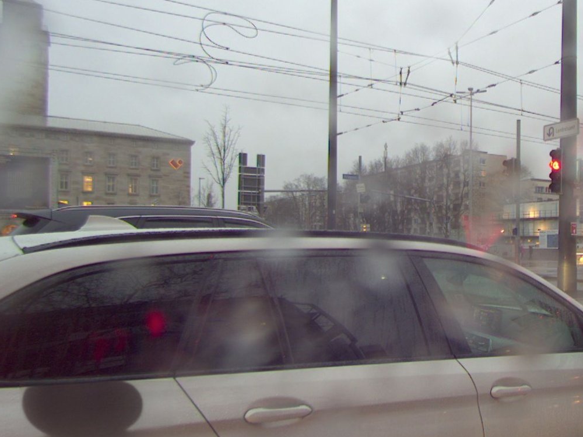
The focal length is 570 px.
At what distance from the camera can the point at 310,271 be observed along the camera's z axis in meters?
2.26

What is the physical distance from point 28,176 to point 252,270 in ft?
176

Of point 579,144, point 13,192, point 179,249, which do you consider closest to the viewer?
point 179,249

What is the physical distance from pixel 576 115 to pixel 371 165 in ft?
35.0

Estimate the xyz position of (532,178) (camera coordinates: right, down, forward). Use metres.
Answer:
(6.33, -1.04, 14.37)

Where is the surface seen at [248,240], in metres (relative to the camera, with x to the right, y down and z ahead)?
(-0.15, 0.08, 2.19)

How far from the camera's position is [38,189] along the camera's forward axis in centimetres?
5178

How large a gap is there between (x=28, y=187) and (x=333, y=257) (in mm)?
53681

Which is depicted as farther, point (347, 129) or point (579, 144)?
point (347, 129)

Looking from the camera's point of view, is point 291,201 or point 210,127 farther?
point 210,127

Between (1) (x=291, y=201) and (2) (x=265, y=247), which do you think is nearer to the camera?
(2) (x=265, y=247)

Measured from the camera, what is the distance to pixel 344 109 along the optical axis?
76.0 feet

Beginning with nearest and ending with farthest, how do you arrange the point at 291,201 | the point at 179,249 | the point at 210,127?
the point at 179,249 → the point at 291,201 → the point at 210,127

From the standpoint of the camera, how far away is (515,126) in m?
14.7

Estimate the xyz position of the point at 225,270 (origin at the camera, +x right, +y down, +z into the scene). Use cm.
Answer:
(-23, 18, 216)

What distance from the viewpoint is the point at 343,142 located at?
23261mm

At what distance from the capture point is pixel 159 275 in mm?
2062

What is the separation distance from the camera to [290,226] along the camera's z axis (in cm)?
241

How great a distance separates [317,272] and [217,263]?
38cm

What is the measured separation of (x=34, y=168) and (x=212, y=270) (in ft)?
177

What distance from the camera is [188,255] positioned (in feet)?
6.91

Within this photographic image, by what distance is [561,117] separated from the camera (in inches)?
541

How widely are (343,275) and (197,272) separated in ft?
1.90
